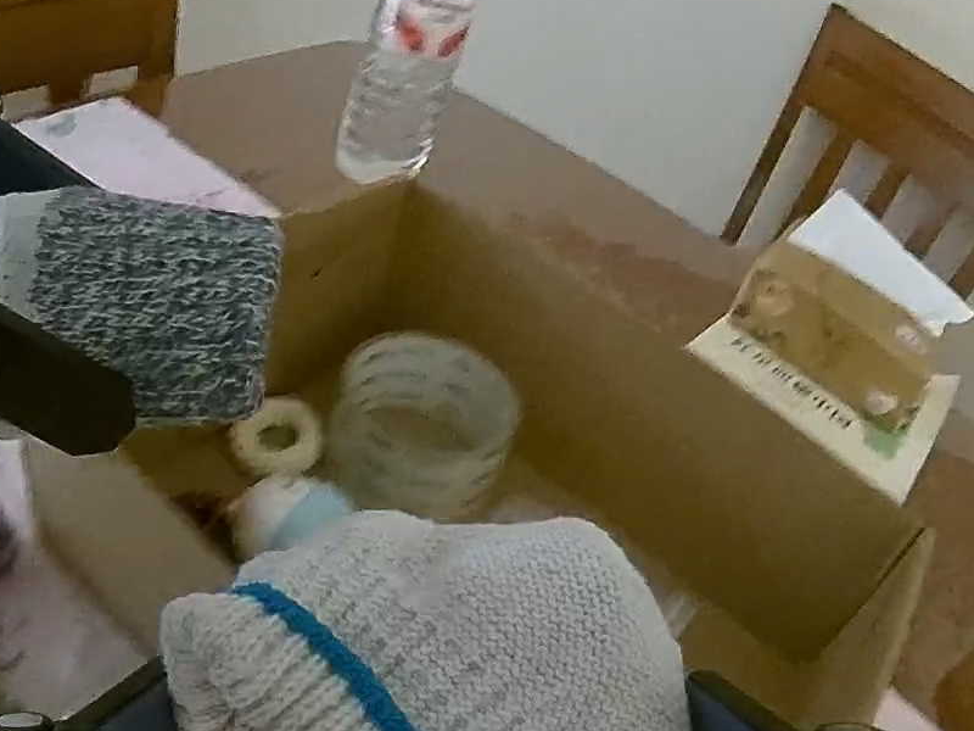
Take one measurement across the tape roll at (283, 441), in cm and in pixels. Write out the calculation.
Physical size ≈ 4.3 cm
Edges: (229, 440), (322, 434)
Apparent size = √((322 - 229)² + (440 - 434)²) = 93 px
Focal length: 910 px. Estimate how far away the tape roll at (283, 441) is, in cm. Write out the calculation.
Depth = focal length × physical size / apparent size = 910 × 4.3 / 93 = 42.1 cm
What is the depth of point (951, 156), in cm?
103.2
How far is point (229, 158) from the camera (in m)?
0.594
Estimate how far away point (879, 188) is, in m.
1.127
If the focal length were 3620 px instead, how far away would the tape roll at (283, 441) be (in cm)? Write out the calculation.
Depth = focal length × physical size / apparent size = 3620 × 4.3 / 93 = 167.4 cm
